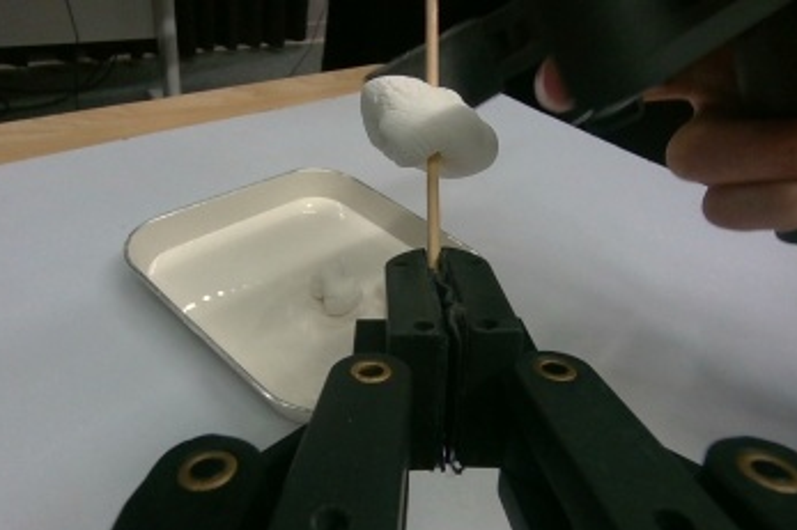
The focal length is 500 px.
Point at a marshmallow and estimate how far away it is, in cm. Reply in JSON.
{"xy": [334, 287], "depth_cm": 25.8}
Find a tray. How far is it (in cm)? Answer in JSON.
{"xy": [228, 255], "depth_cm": 27.3}
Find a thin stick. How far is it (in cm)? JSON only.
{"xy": [435, 72], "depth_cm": 12.7}
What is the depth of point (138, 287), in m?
0.246
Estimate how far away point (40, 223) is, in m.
0.269
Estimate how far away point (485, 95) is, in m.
0.159
